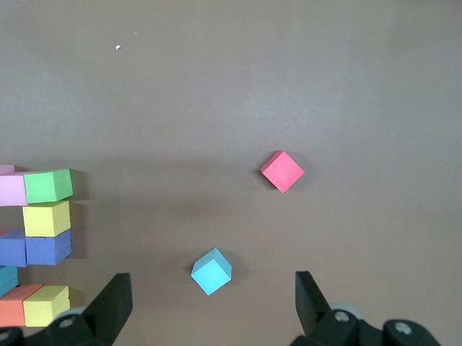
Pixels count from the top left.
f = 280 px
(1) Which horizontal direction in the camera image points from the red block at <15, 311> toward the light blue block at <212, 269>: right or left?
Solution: right
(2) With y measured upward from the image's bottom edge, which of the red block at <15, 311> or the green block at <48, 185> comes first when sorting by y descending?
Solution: the green block
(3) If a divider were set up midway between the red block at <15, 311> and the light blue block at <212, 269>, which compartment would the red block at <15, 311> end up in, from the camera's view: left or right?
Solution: left
